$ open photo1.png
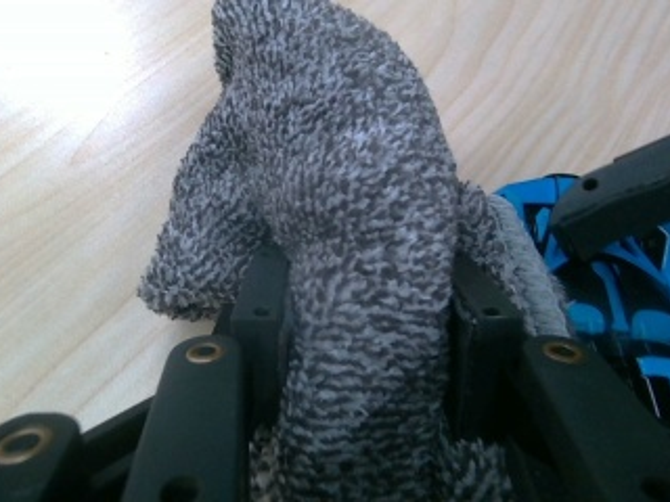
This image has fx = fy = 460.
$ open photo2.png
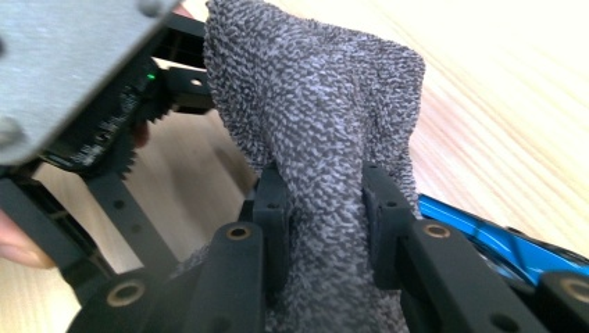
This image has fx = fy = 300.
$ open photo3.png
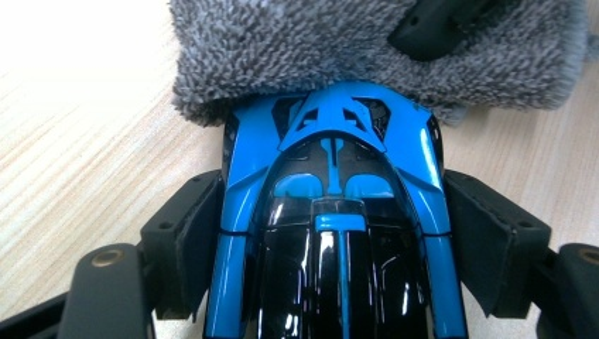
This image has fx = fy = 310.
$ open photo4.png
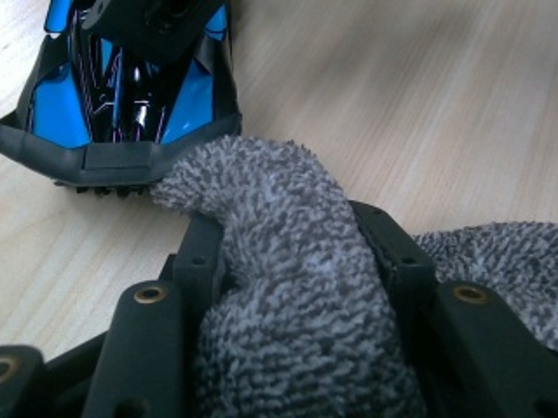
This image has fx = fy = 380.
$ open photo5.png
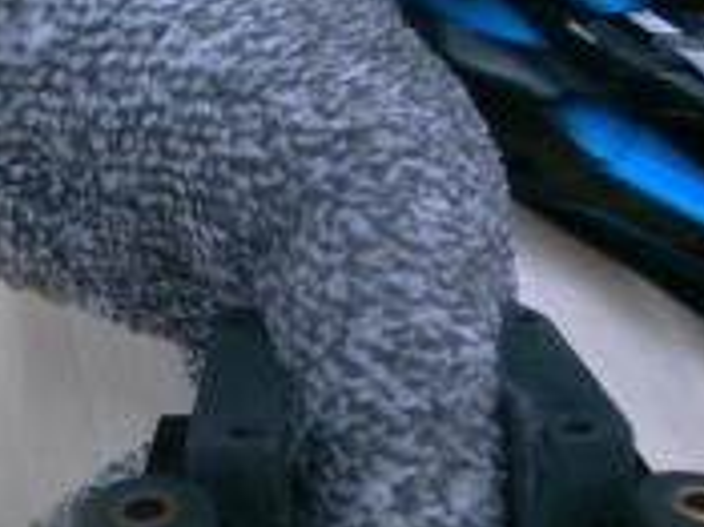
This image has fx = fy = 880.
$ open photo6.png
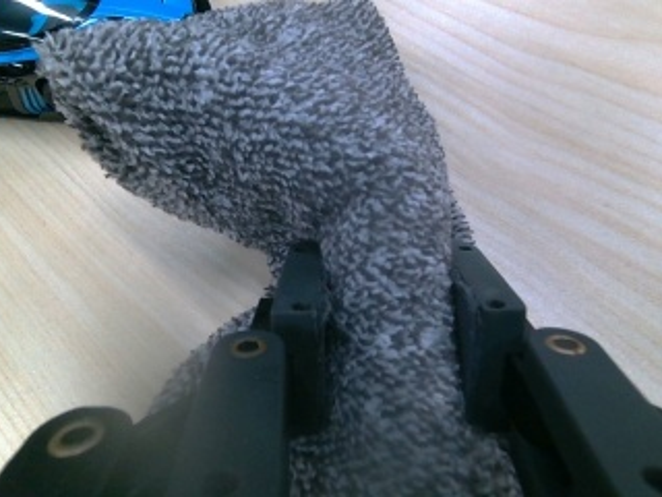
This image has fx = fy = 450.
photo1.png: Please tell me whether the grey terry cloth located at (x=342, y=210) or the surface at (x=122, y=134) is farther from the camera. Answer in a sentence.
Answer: Between the grey terry cloth located at (x=342, y=210) and the surface at (x=122, y=134), the one lying at greater depth is the surface at (x=122, y=134).
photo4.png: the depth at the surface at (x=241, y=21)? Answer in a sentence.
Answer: The estimated depth of the surface at (x=241, y=21) from the camera is 17 centimetres.
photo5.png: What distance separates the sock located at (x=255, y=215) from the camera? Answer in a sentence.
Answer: The distance between the lens and the sock located at (x=255, y=215) is 9 centimetres.
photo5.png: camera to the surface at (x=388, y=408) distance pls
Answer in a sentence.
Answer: Measured from the camera, the surface at (x=388, y=408) is 8 centimetres away.
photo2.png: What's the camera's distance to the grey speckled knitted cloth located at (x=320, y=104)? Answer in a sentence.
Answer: By my estimate, the grey speckled knitted cloth located at (x=320, y=104) is 8 centimetres from the camera.
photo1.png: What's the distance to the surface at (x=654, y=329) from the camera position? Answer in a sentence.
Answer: Measured from the camera, the surface at (x=654, y=329) is 11 centimetres away.
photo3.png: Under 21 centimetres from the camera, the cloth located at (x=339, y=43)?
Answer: Yes
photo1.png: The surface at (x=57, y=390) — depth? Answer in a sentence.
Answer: The depth at the surface at (x=57, y=390) is 11 centimetres.
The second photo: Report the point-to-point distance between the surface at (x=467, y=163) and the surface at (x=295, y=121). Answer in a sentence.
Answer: Measured point to point, the surface at (x=467, y=163) and the surface at (x=295, y=121) are 11 centimetres apart.
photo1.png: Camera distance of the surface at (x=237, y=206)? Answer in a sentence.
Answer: The camera is separated from the surface at (x=237, y=206) by 9 centimetres.
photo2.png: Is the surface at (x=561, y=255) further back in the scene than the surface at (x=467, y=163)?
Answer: No
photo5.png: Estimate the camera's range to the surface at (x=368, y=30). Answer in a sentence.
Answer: Relative to the camera, the surface at (x=368, y=30) sits at a depth of 10 centimetres.
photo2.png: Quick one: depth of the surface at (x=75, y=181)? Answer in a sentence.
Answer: The estimated depth of the surface at (x=75, y=181) from the camera is 19 centimetres.
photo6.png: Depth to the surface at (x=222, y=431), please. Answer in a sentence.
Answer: The distance from the camera to the surface at (x=222, y=431) is 5 centimetres.
